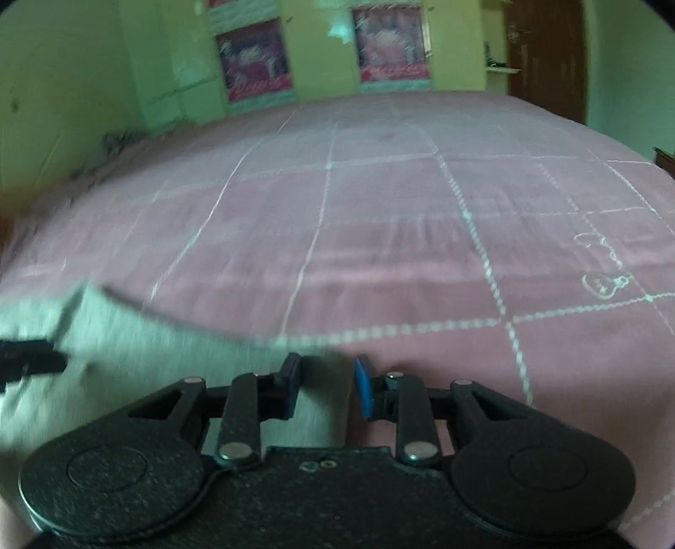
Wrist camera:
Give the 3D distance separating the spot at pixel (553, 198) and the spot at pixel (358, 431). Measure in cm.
Best guess: 32.0 cm.
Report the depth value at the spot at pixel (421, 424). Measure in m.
It's roughly 0.068 m from the lens.
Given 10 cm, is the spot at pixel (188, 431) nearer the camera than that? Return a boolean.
True
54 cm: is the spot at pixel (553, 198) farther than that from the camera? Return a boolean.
False
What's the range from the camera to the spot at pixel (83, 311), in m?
Approximately 0.233 m.
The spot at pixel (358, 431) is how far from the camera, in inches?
I'd estimate 5.3 in.
